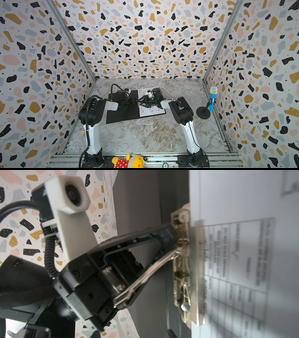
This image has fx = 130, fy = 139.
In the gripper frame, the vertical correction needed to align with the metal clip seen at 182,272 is three centimetres up.
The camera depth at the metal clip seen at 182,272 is eleven centimetres.
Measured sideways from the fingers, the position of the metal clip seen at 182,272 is four centimetres right.
